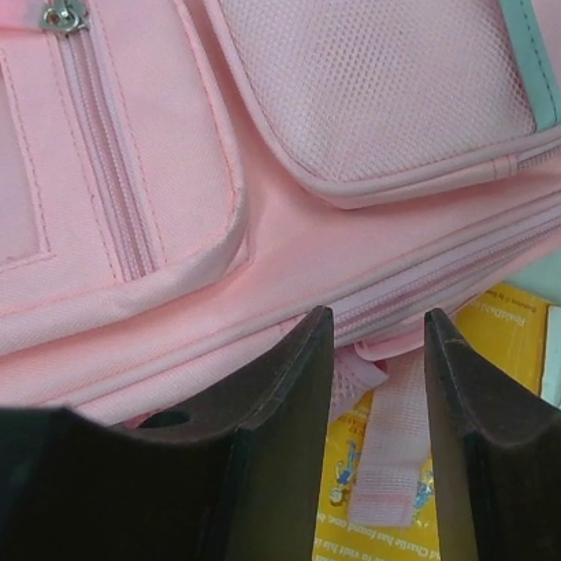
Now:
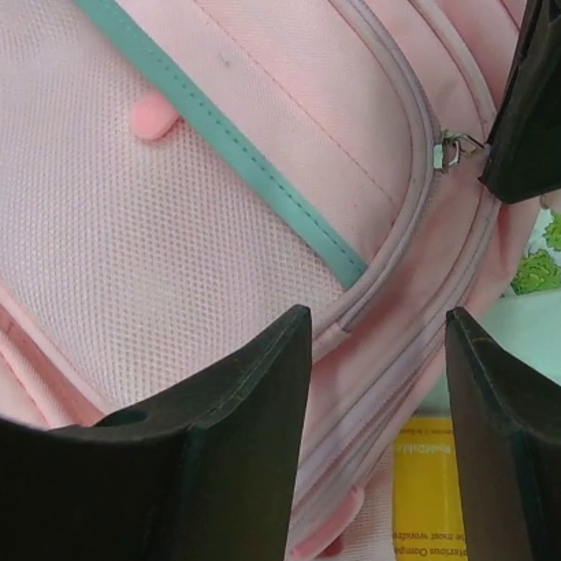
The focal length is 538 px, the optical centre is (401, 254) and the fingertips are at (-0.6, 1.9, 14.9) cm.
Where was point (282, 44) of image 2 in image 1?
out of view
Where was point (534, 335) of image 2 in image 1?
out of view
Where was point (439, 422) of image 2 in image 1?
[523, 295]
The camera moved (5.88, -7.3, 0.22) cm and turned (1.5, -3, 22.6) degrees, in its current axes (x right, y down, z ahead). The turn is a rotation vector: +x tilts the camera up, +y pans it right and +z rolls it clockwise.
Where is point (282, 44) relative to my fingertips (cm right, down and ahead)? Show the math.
Same point in image 1: out of view, so can't triangulate
Depth by eye ≈ 16.3 cm
Right of the camera = (x − centre x) × depth ÷ focal length = (282 − 401) × 16.3 ÷ 538 = -3.6 cm
Down from the camera = (y − centre y) × depth ÷ focal length = (44 − 254) × 16.3 ÷ 538 = -6.4 cm
From the fingertips = (right, down, depth) − fingertips = (-3.6, -6.4, 16.3) − (-0.6, 1.9, 14.9) = (-3.0, -8.3, 1.4) cm
Between the fingers? no
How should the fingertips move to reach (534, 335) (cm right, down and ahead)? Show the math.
Same point in image 1: out of view, so can't triangulate
Depth by eye ≈ 26.2 cm
Right of the camera = (x − centre x) × depth ÷ focal length = (534 − 401) × 26.2 ÷ 538 = 6.5 cm
Down from the camera = (y − centre y) × depth ÷ focal length = (335 − 254) × 26.2 ÷ 538 = 3.9 cm
From the fingertips = (right, down, depth) − fingertips = (6.5, 3.9, 26.2) − (-0.6, 1.9, 14.9) = (7.1, 2.0, 11.3) cm
Between the fingers? no
